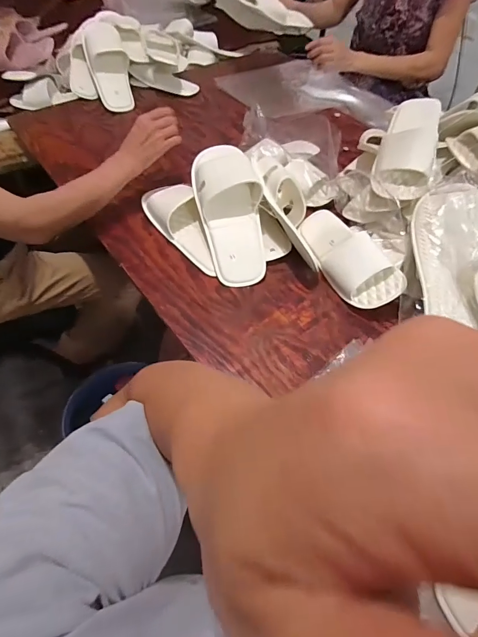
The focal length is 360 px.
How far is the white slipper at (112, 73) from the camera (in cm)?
97.9
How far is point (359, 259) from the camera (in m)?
0.614
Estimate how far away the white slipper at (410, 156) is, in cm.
64.7
